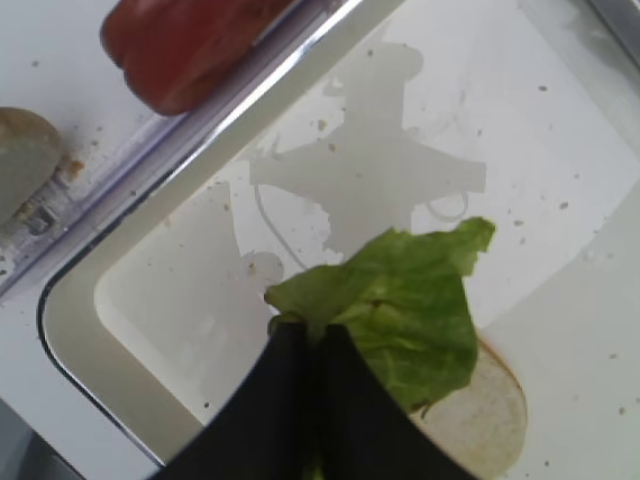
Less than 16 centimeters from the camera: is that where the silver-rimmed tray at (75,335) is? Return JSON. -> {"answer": false}
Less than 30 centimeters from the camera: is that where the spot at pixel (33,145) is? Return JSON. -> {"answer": true}
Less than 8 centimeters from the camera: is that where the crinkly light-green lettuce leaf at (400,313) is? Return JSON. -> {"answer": false}
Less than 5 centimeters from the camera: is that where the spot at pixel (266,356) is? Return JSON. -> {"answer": false}
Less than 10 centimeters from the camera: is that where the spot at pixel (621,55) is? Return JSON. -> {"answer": false}
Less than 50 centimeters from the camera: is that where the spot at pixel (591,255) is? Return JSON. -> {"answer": true}
